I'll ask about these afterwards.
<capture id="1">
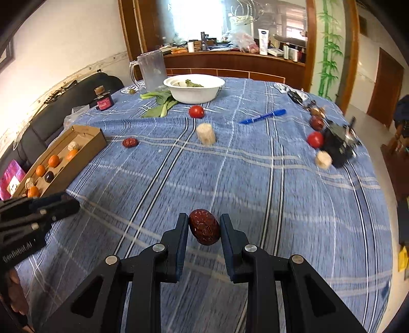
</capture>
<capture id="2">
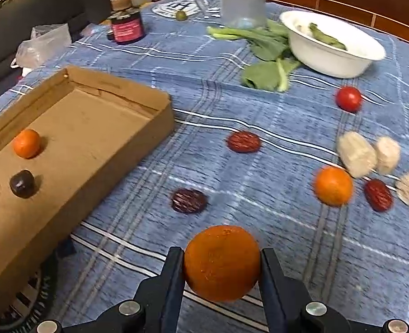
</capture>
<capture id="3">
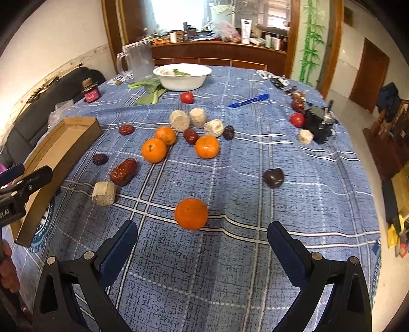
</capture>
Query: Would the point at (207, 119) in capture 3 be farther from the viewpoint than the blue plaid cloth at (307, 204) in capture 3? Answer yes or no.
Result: Yes
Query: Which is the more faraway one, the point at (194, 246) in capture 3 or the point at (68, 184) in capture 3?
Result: The point at (68, 184) in capture 3, I'd say.
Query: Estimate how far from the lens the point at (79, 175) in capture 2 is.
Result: Approximately 0.248 metres.
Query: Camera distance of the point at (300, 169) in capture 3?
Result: Estimated at 0.193 metres.
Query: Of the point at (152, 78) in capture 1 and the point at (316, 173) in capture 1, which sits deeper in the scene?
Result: The point at (152, 78) in capture 1 is the more distant one.
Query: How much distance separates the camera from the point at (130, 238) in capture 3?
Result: It's 0.091 metres away.
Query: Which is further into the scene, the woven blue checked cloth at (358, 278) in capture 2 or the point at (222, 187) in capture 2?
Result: Looks like the point at (222, 187) in capture 2.
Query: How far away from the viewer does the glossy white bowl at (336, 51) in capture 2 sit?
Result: 0.282 metres from the camera.
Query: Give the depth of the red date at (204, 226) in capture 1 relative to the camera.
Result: Close to 0.109 metres.
